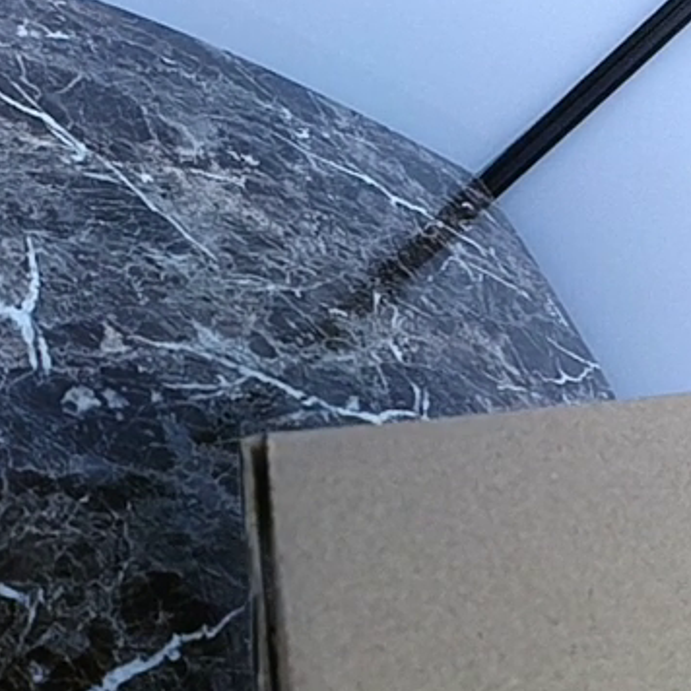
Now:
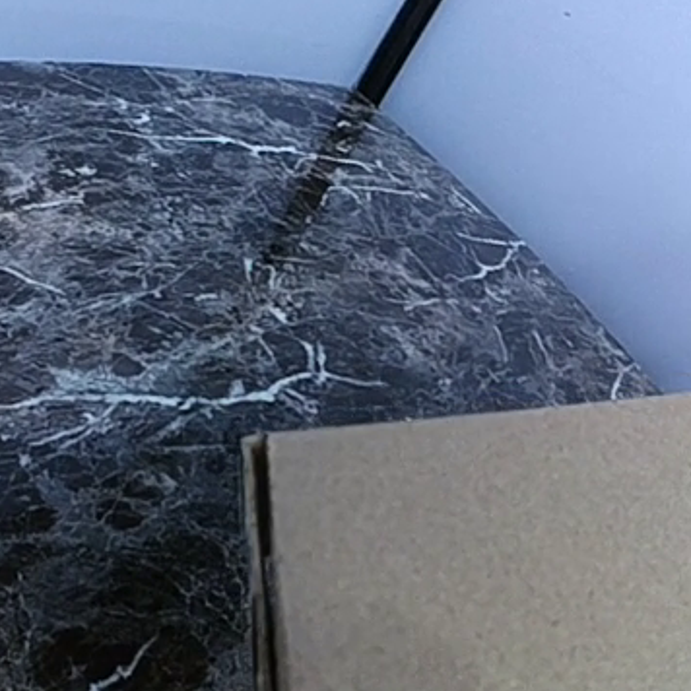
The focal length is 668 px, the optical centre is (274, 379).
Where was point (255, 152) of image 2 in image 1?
[393, 201]
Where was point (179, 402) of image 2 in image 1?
[303, 397]
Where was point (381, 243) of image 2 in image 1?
[486, 322]
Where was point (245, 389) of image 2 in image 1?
[360, 406]
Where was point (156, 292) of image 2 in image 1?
[296, 291]
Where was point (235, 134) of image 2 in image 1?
[378, 179]
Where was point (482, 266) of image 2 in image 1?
[563, 374]
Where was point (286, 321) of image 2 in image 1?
[401, 359]
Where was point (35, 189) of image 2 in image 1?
[204, 158]
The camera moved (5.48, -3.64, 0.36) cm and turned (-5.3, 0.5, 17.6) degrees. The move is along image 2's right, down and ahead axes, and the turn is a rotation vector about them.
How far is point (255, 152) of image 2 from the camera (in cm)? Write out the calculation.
Same point in image 1: (393, 201)
Lens distortion: too large to triangulate
Estimated depth ≈ 53.9 cm
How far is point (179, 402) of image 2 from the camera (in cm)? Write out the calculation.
Same point in image 1: (303, 397)
Lens distortion: small
Corrected for the turn = (303, 397) rotated by (5.3, -0.5, -17.6) degrees = (292, 327)
Shift in x = 292 − 179 = 113 px
Pixels from centre = 292 − 274 = 18 px
Depth = (focal length × move right − pixels from centre × move ahead) ÷ shift = (668 × 5.48 − 18 × 0.36) ÷ 113 = (3660.64 − 6.48) ÷ 113 = 3654.16 ÷ 113 = 32.3 cm
